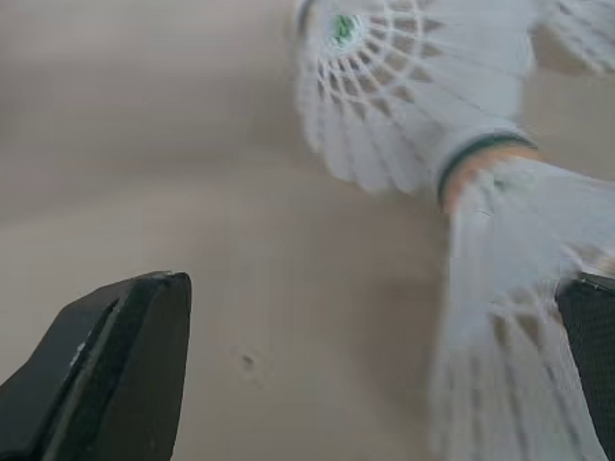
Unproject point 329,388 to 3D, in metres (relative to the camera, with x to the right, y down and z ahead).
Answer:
(0.004, 0.032, 0.108)

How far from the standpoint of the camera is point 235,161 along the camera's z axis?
0.16m

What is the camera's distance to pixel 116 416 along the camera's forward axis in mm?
62

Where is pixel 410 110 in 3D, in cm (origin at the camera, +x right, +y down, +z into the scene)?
(2.8, -3.2, 14.5)

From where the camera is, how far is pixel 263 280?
12.8cm

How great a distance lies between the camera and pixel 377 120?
0.483 ft

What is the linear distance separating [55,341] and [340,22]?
0.12 meters

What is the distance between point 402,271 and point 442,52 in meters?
0.06

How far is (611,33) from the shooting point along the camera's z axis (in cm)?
14.7

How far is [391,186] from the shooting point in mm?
144

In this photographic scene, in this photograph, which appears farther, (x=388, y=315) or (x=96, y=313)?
(x=388, y=315)

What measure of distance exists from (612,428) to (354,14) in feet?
0.40

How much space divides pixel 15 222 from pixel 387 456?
0.13 metres

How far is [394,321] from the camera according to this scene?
115 millimetres

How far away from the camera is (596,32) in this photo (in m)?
0.15

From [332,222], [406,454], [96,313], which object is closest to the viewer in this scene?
[96,313]

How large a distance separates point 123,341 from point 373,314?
2.43 inches

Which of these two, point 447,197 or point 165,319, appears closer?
point 165,319

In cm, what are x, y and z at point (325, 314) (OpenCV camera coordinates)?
(0.4, 1.9, 11.9)

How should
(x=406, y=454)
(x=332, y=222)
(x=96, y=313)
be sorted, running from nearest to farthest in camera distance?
1. (x=96, y=313)
2. (x=406, y=454)
3. (x=332, y=222)

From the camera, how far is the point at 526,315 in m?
0.10

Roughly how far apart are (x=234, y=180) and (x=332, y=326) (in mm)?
56

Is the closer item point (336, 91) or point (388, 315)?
point (388, 315)
